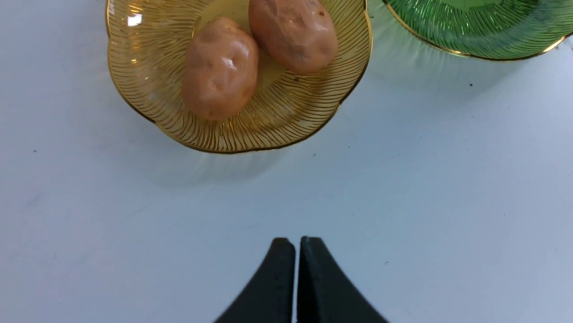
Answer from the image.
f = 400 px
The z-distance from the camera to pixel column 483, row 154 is 0.41 m.
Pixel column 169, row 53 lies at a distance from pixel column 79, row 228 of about 0.19 m.
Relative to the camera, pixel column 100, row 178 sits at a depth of 0.40 m.
